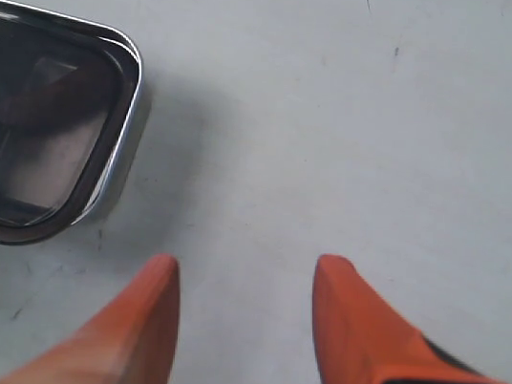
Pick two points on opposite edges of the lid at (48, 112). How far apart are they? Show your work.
True span ≈ 15.4 cm
Edge pixels: (48, 11), (48, 238)
Apparent span = 238 - 11 = 227 px
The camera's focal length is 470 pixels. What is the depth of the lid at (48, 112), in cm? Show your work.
Distance from the camera = focal length · true span / apparent span = 470 · 15.4 / 227 = 31.9 cm
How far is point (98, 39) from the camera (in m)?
0.327
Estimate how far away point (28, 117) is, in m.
0.359
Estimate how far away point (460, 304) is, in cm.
32.5
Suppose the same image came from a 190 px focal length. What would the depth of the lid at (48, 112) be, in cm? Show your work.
Distance from the camera = focal length · true span / apparent span = 190 · 15.4 / 227 = 12.9 cm
